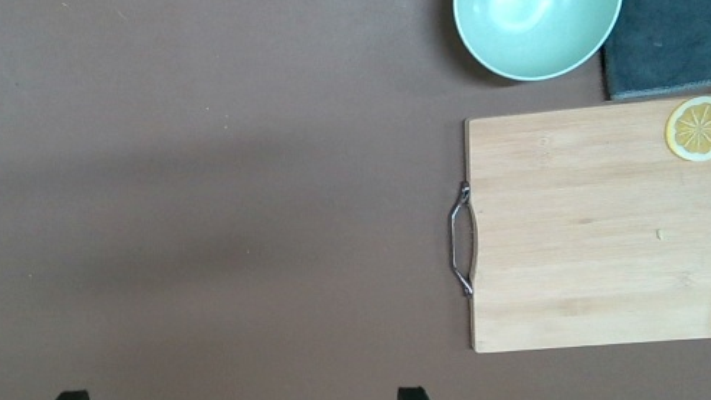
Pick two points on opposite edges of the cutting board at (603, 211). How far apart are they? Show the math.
True size: about 23.4 cm
Endpoints: (597, 107), (612, 343)
Size in the image = sqrt((612 - 597)^2 + (343 - 107)^2) = 236 px
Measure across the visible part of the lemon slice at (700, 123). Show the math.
True size: about 5.7 cm
Endpoints: (700, 97), (700, 160)
Size in the image = 160 - 97 = 63 px
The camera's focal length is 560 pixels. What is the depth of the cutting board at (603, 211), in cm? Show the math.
Distance from the camera = focal length * true size / size in the image = 560 * 23.4 / 236 = 55.5 cm
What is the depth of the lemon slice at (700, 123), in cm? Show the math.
Distance from the camera = focal length * true size / size in the image = 560 * 5.7 / 63 = 50.7 cm
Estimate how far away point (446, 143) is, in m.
0.527
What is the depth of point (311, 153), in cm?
53.7
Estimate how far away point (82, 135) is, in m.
0.545
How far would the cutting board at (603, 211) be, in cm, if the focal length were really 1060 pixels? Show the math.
Distance from the camera = focal length * true size / size in the image = 1060 * 23.4 / 236 = 105.1 cm
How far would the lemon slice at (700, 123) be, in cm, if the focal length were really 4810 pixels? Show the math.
Distance from the camera = focal length * true size / size in the image = 4810 * 5.7 / 63 = 435.2 cm
